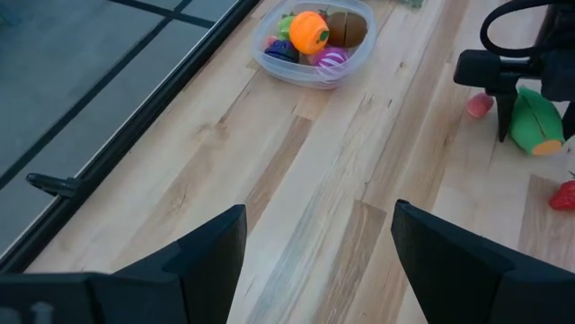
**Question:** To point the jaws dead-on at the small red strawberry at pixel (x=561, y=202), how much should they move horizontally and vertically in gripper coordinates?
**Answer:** 277 mm right, 85 mm down

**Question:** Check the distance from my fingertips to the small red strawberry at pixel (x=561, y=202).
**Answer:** Around 340 mm

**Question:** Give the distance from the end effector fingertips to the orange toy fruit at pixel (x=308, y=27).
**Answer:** Around 349 mm

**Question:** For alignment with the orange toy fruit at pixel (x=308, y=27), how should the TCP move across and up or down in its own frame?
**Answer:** 13 mm right, 96 mm up

